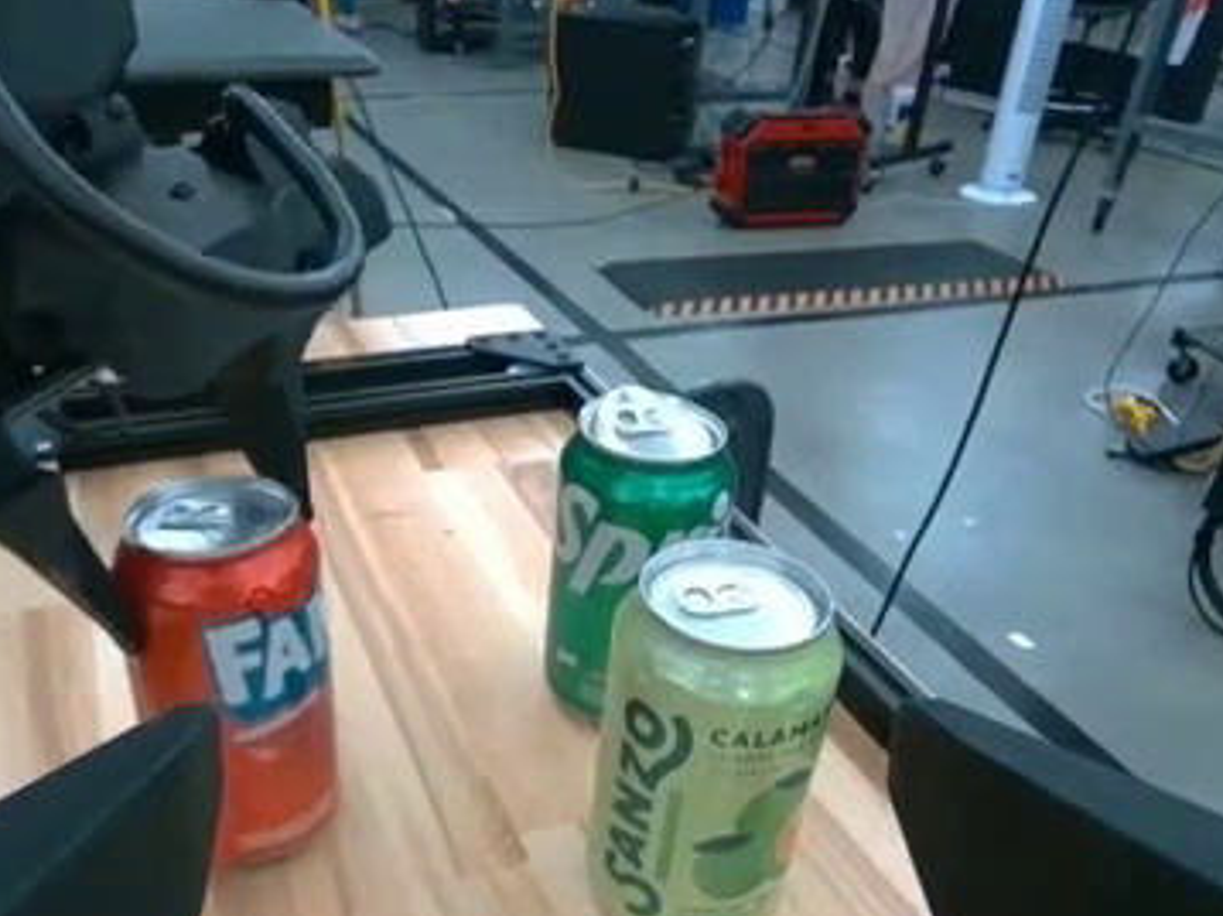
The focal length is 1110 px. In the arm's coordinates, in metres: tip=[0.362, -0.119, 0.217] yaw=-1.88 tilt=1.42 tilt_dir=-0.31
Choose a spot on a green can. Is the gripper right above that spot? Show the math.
Green can: pixel (729, 651)
Spot straight below the gripper: below the image
Gap right in the image: about 0.061 m
Gap up in the image: about 0.159 m
Image right, in the arm's axes = (cos(yaw), sin(yaw)) = (cos(-1.88), sin(-1.88)) = (-0.304, -0.953)
Image up, in the arm's axes = (-sin(yaw), cos(yaw)) = (0.953, -0.304)
Move = gap right * image right + gap up * image up = 0.061 * (-0.304, -0.953) + 0.159 * (0.953, -0.304) = (0.133, -0.106) m
Goal = tip + move = (0.362, -0.119) + (0.133, -0.106) = (0.495, -0.225) m
Length of the move = sqrt(0.133^2 + (-0.106)^2) = 0.170 m
Lined up (within 0.02 m)? 0.170 >= 0.02, so no
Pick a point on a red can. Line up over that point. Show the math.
Red can: pixel (220, 558)
Spot straight below the gripper: below the image
Gap right in the image: about -0.080 m
Gap up in the image: about 0.191 m
Image right, in the arm's axes = (cos(yaw), sin(yaw)) = (cos(-1.88), sin(-1.88)) = (-0.304, -0.953)
Image up, in the arm's axes = (-sin(yaw), cos(yaw)) = (0.953, -0.304)
Move = gap right * image right + gap up * image up = -0.080 * (-0.304, -0.953) + 0.191 * (0.953, -0.304) = (0.206, 0.018) m
Goal = tip + move = (0.362, -0.119) + (0.206, 0.018) = (0.568, -0.101) m
Length of the move = sqrt(0.206^2 + 0.018^2) = 0.207 m
Lined up to begin with (within 0.02 m)? 0.207 >= 0.02, so no
